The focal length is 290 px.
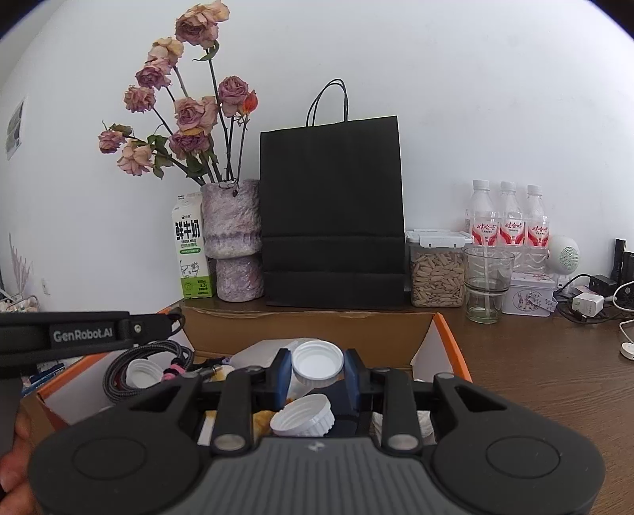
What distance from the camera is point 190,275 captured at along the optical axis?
614 millimetres

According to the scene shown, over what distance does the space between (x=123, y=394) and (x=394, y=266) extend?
1.388 ft

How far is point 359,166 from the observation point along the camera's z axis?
453mm

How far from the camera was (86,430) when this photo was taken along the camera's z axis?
47mm

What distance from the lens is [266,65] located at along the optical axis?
52.8cm

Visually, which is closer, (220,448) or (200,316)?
(220,448)

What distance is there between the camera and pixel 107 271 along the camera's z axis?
83.6 cm

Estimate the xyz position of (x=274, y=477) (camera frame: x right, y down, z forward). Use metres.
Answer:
(-0.008, 0.035, 0.045)

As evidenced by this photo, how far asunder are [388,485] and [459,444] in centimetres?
2.0

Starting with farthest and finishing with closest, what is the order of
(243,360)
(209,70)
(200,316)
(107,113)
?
(107,113) > (209,70) > (200,316) > (243,360)

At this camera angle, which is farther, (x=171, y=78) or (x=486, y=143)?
(x=171, y=78)

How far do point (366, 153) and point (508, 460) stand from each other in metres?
0.475

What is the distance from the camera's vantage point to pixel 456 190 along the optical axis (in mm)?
519

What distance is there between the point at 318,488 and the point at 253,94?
46.7 cm

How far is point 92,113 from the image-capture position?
0.678 metres

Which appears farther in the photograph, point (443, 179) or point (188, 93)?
point (188, 93)

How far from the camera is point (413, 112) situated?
49.3 cm

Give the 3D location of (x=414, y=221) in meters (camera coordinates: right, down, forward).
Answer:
(0.193, -0.129, 0.560)

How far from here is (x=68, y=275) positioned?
0.931 meters

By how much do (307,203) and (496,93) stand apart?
0.470 metres

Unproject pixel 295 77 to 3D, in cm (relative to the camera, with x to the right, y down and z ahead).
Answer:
(-5.0, -45.4, 52.4)

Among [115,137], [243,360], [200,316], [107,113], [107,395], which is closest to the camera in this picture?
[107,395]

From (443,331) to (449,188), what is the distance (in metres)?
0.387
